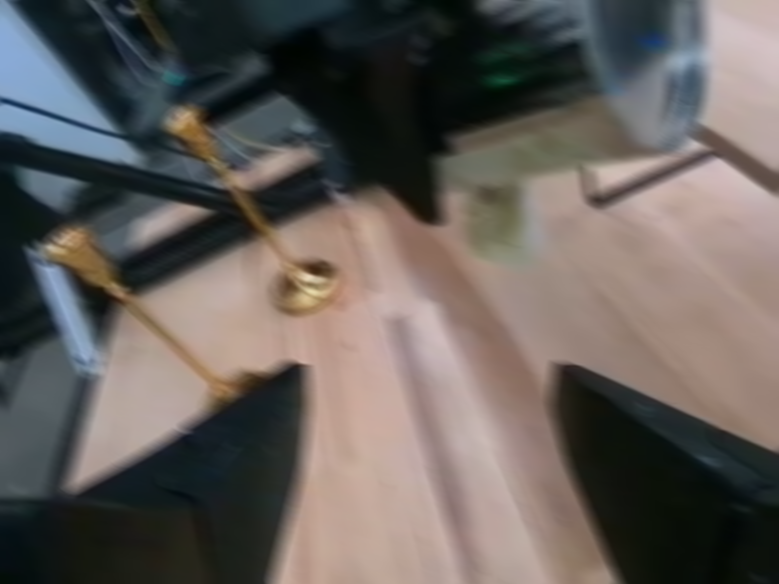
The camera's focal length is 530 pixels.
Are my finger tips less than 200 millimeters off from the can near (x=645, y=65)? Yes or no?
Yes.
